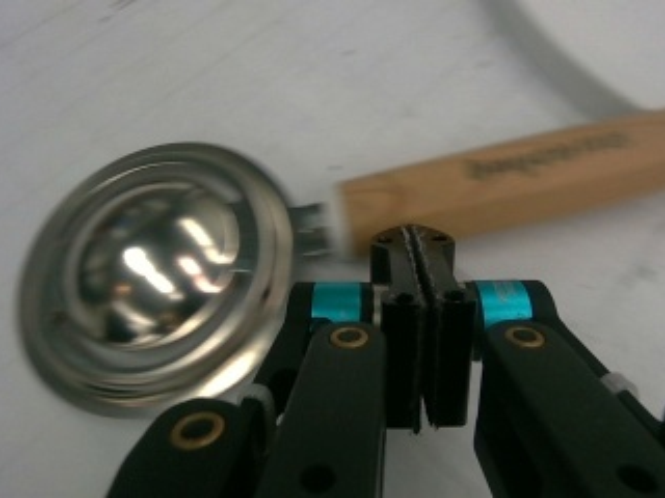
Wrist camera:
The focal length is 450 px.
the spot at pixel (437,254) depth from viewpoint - 3.4in
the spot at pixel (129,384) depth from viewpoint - 4.2in
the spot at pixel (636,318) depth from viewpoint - 4.3in
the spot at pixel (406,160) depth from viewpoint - 5.1in
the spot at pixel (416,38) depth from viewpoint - 5.9in
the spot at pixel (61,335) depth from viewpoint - 4.4in
